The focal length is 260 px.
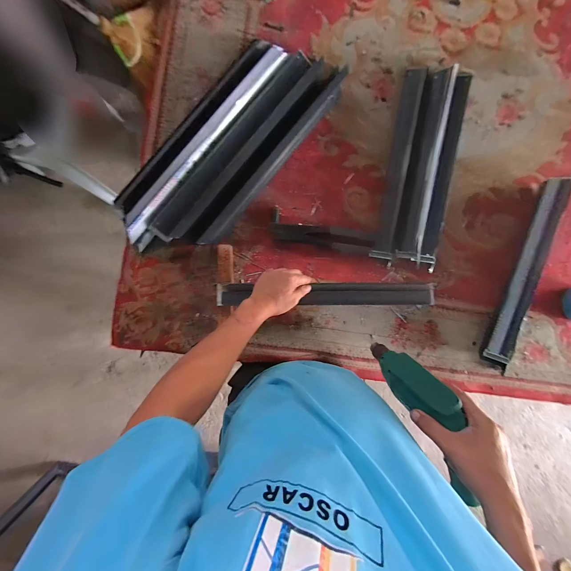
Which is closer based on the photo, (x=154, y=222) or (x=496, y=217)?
(x=154, y=222)

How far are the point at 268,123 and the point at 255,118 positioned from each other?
0.03 meters

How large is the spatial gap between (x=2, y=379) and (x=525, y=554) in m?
2.17

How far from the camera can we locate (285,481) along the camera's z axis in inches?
8.29

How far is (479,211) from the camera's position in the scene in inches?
26.13

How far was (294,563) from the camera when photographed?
0.16m

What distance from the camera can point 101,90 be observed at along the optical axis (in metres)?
1.28

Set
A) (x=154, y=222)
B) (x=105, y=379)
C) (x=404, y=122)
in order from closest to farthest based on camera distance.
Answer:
(x=154, y=222) → (x=404, y=122) → (x=105, y=379)

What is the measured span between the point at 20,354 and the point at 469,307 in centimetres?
220.6

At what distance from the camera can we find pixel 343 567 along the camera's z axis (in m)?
0.16

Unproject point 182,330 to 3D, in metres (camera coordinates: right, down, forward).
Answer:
(-0.247, 0.108, 0.613)

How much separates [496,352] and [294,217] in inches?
23.06

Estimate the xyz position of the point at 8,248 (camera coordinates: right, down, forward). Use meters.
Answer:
(-1.516, -0.201, 1.402)

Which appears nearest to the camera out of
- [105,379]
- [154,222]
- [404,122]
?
[154,222]

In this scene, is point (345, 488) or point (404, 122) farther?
point (404, 122)

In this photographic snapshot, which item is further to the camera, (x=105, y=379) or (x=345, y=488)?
(x=105, y=379)

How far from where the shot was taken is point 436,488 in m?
0.26

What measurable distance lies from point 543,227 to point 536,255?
2.81 inches

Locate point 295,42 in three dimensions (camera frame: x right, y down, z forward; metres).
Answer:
(0.025, -0.603, 0.634)

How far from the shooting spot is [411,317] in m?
0.65

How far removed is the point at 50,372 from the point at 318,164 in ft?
6.18

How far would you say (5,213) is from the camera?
4.414 ft

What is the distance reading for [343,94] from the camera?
0.63 meters
